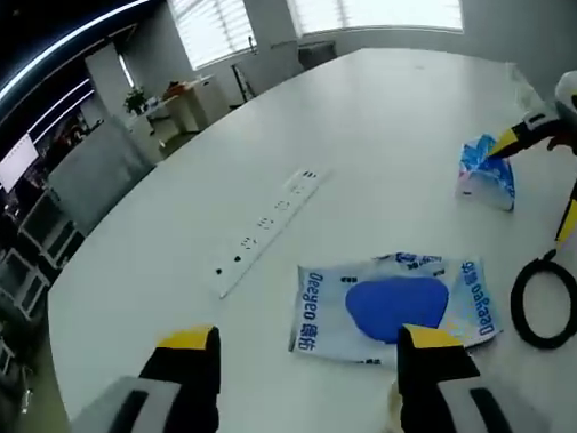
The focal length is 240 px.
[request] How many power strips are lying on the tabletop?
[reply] One
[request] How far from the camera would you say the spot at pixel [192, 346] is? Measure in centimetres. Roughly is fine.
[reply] approx. 9 cm
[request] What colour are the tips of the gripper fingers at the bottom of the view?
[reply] Yellow
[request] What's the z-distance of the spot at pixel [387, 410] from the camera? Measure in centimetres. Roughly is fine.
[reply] approx. 16 cm
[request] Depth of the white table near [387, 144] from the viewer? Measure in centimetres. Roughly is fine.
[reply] approx. 44 cm
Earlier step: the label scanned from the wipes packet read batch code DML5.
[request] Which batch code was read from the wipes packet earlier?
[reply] The batch code read from the wipes packet was DML5.
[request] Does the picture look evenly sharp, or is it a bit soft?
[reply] A bit soft
